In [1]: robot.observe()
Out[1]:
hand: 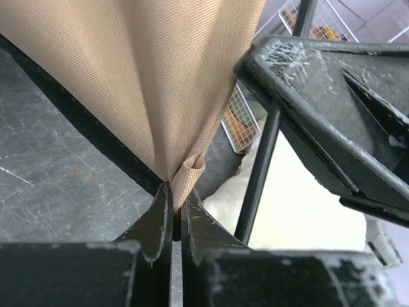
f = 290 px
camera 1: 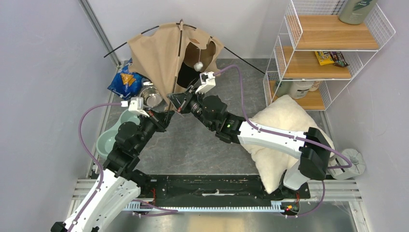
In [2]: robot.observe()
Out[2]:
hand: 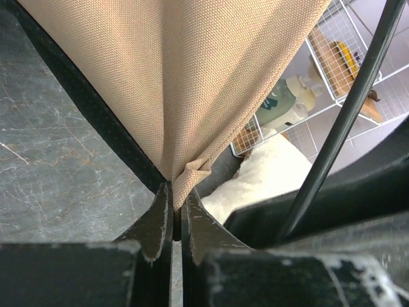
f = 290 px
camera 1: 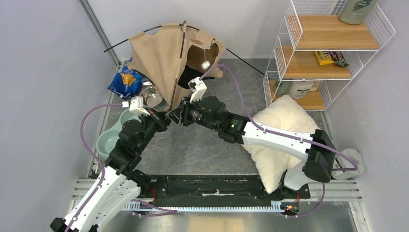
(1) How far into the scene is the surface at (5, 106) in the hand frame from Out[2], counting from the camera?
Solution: 34.4 centimeters
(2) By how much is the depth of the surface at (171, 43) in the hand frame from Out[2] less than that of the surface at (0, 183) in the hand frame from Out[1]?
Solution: 20.9 centimeters
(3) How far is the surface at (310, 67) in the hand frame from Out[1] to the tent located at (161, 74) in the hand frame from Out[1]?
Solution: 5.8 centimeters
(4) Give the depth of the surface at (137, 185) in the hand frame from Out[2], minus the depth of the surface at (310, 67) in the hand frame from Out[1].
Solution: 34.1 centimeters
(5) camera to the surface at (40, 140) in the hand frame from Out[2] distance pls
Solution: 36.1 centimeters
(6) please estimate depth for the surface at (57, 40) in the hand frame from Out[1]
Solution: 12.6 centimeters
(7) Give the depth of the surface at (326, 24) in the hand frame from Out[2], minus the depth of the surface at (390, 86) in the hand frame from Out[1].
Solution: 76.4 centimeters
